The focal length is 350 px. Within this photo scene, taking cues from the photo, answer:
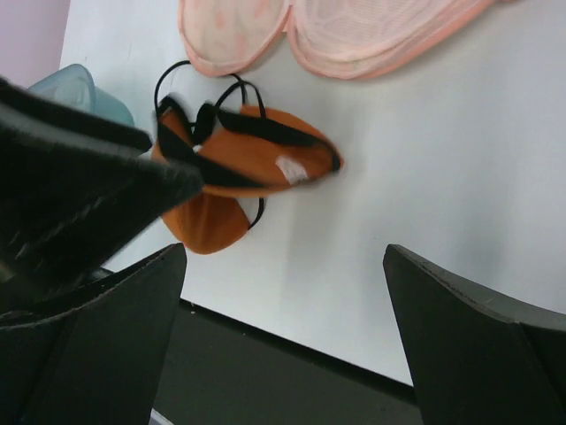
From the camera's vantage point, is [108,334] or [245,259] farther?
[245,259]

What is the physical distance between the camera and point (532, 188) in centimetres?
20.5

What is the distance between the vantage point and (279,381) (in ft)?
0.952

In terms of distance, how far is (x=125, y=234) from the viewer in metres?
0.159

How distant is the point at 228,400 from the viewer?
318 millimetres

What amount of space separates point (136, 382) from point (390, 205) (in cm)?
20.4

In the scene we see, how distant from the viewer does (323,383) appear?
10.50 inches

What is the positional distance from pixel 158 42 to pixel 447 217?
1.395 feet

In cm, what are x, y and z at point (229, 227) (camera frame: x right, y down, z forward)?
(-4.9, 1.6, 30.9)

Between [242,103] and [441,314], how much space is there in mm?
303

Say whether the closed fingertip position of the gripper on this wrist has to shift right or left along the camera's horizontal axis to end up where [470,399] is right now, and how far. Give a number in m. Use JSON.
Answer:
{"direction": "right", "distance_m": 0.046}

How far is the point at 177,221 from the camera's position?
276 mm

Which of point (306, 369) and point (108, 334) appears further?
point (306, 369)

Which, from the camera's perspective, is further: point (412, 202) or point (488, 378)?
point (412, 202)

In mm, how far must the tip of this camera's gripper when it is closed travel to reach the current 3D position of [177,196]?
61

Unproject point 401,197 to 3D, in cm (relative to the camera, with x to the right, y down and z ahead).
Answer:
(8.7, -0.9, 25.1)

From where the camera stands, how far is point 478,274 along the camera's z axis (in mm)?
217

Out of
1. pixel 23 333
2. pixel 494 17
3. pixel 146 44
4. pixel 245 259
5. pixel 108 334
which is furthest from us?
pixel 146 44

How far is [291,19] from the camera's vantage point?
30.9cm

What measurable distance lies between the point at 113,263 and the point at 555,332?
497mm

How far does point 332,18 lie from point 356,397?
0.302 metres

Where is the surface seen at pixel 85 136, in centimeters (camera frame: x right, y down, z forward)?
(-11.8, -4.4, 20.4)

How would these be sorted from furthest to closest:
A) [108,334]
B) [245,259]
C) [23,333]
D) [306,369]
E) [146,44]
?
[146,44] > [245,259] > [306,369] > [108,334] > [23,333]

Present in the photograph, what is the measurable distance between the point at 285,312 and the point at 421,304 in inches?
7.97

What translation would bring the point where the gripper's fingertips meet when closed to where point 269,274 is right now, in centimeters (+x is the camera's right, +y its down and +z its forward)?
(-1.2, 4.1, 16.3)

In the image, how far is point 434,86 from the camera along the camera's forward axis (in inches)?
9.66

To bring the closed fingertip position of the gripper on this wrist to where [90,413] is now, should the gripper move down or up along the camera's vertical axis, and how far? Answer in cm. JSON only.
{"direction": "down", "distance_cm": 3.2}
